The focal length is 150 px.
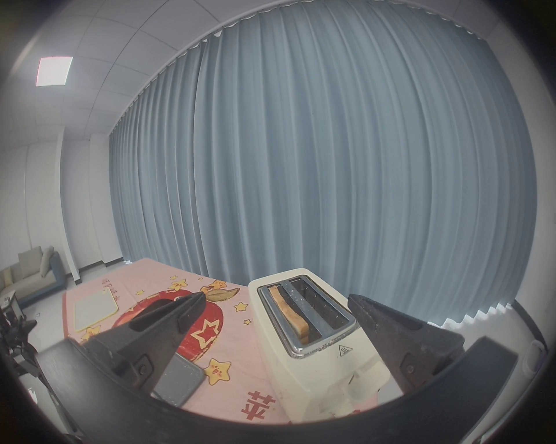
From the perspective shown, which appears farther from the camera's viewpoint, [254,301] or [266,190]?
[266,190]

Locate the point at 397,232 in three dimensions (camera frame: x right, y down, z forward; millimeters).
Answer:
(698, 65, 736)

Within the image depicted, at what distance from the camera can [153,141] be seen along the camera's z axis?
1.284m

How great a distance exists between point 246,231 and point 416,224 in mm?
1092

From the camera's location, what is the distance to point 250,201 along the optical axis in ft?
3.278

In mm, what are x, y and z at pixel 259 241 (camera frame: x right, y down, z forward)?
(-132, 137, 1047)

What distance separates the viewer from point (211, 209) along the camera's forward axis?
44.67 inches

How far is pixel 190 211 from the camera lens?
46.97 inches

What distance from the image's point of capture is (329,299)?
0.667 ft

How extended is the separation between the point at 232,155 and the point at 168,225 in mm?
1089

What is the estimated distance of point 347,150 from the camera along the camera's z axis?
75.1 cm

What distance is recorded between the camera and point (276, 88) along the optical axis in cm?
78.7

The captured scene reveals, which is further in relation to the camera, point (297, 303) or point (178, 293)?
point (178, 293)

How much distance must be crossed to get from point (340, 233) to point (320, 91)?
86.9 centimetres

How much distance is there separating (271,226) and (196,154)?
0.825m

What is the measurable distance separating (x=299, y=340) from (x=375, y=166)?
0.880 meters

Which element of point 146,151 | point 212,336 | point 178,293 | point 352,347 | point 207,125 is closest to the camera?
point 352,347

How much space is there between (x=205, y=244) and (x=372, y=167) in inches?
51.31

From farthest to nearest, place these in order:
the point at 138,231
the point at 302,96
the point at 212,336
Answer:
the point at 138,231
the point at 302,96
the point at 212,336

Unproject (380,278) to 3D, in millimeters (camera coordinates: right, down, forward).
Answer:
(666, 372, 827)

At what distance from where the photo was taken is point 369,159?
2.324ft

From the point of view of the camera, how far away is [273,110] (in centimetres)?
82.6

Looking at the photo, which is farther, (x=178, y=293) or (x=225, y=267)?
(x=225, y=267)
